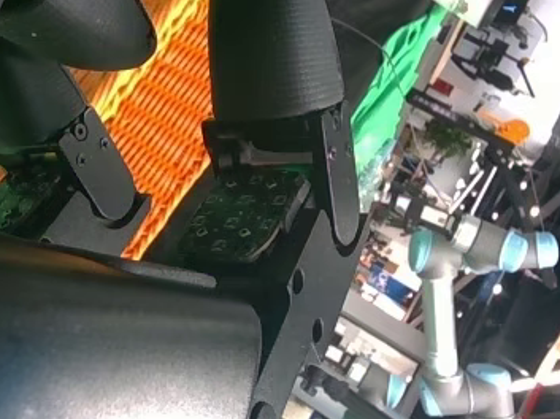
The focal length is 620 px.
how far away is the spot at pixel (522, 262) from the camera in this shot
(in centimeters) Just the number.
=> 126.3
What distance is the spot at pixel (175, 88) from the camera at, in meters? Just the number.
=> 0.500
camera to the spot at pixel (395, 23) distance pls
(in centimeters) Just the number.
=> 109.0
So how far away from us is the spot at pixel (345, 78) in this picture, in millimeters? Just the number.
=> 1053
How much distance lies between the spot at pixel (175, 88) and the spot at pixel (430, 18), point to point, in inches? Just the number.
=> 31.7
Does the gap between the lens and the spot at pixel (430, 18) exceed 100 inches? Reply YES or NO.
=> NO
